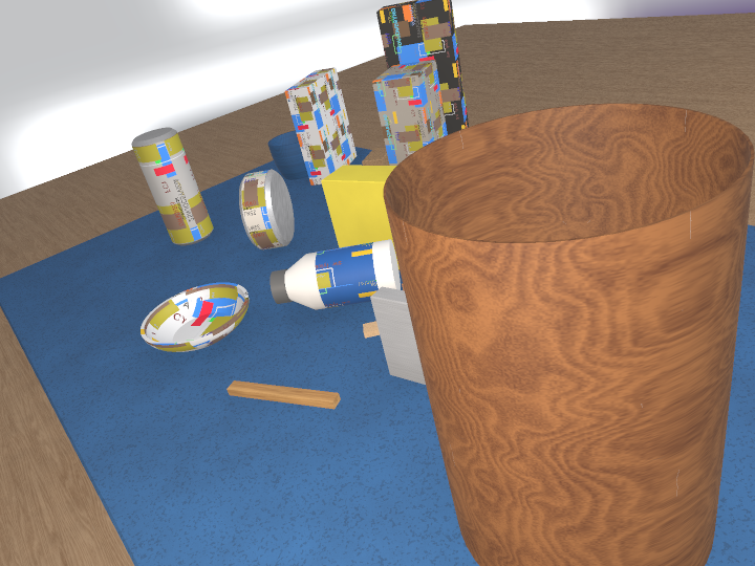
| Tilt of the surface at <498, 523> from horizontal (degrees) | 89° |
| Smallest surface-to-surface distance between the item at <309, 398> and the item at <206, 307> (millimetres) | 50 millimetres |
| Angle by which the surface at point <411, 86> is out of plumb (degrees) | 0° |
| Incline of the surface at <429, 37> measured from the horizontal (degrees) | 90° |
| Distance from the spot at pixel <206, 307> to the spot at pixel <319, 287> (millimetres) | 129 millimetres |
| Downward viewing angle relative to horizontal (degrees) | 29° |
